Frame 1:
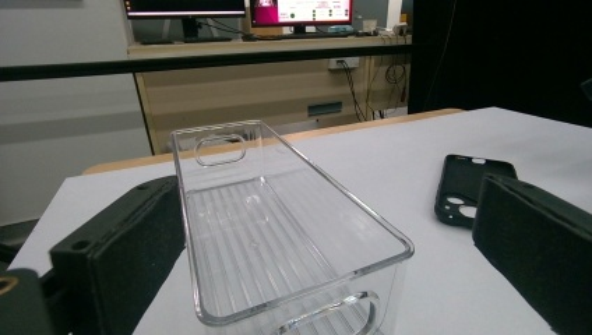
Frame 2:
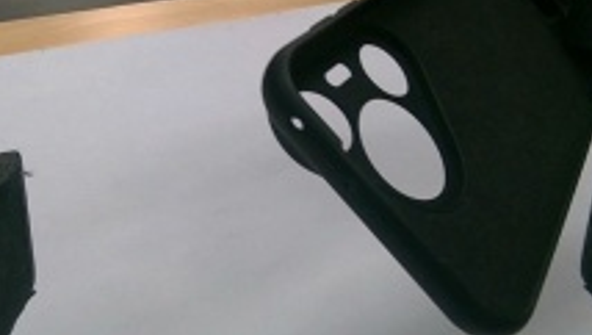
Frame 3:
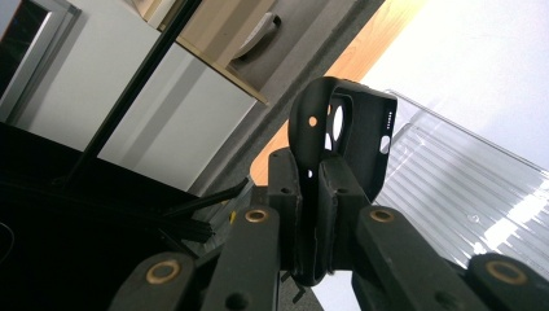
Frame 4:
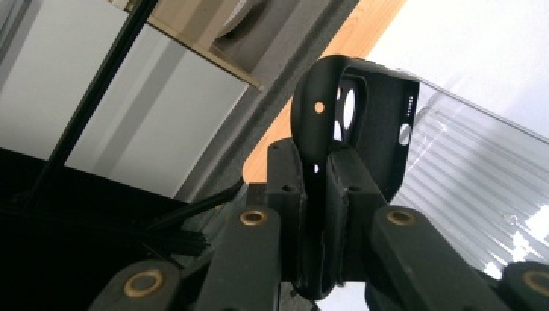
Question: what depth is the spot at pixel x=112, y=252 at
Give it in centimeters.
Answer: about 121.9 centimeters

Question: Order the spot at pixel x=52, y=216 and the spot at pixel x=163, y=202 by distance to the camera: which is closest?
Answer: the spot at pixel x=52, y=216

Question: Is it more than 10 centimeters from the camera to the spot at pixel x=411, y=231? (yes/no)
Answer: no

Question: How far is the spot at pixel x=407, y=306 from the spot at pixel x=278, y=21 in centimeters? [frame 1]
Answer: about 182.1 centimeters

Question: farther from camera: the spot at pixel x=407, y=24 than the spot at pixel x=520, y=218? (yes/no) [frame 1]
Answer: yes

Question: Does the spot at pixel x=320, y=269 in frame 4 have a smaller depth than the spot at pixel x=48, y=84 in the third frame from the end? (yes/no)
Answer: yes

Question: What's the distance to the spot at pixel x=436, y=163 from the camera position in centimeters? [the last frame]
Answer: about 31.2 centimeters

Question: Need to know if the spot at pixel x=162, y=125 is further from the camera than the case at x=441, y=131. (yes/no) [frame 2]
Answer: yes

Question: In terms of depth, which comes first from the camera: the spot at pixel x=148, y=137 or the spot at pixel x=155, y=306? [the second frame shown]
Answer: the spot at pixel x=155, y=306

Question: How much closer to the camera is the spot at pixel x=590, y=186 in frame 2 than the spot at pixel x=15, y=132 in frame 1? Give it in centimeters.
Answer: 76.5 centimeters

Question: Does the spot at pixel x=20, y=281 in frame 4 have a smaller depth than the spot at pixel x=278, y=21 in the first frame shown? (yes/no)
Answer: yes

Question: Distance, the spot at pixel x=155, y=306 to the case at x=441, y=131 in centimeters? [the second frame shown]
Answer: about 15.3 centimeters

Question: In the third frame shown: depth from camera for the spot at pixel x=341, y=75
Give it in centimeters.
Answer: about 47.8 centimeters

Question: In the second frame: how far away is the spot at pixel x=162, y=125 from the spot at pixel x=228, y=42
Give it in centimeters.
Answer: about 12.1 centimeters

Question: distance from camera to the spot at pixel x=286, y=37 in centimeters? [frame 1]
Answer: about 166.9 centimeters

